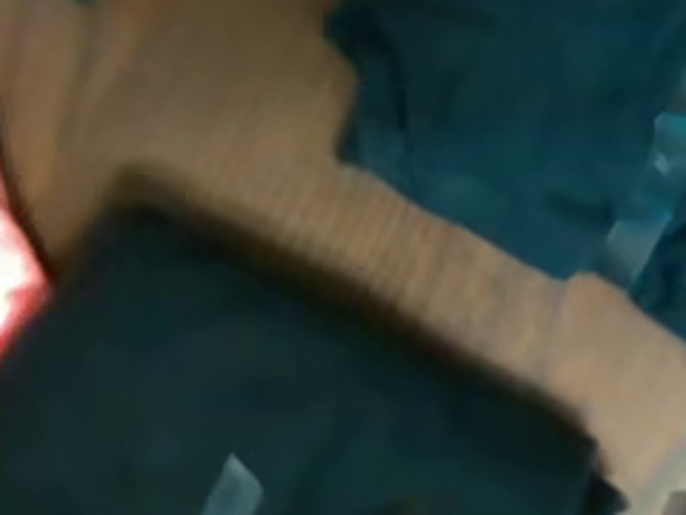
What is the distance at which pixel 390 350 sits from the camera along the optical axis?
28.1cm

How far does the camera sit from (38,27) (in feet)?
1.071

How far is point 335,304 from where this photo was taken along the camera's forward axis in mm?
294

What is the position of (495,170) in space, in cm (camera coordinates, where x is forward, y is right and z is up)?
(24.3, 4.1, 2.3)

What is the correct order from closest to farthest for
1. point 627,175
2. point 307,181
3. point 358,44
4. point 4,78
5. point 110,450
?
point 627,175, point 358,44, point 110,450, point 307,181, point 4,78

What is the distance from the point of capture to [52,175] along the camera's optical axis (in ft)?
1.061

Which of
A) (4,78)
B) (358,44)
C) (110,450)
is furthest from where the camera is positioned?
(4,78)

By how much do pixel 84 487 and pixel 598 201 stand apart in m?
0.161

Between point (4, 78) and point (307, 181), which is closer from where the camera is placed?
point (307, 181)

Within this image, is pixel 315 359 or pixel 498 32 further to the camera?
pixel 315 359

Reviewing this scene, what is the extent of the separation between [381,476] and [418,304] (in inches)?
2.16

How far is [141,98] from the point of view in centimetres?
31.6

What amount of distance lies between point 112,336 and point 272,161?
0.070 metres

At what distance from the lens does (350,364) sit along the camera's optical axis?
0.273 m

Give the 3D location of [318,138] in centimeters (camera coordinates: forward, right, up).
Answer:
(29.9, -0.6, 3.7)

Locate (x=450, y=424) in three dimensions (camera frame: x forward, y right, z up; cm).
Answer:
(26.4, 3.1, -4.7)

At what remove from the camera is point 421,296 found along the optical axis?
0.289 meters

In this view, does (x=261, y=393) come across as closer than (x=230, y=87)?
Yes

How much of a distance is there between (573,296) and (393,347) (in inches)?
2.23

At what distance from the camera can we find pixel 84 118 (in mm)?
321

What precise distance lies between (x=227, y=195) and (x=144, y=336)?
0.052 metres

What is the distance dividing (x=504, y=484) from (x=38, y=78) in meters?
0.199

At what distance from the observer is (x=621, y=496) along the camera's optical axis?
0.269 m
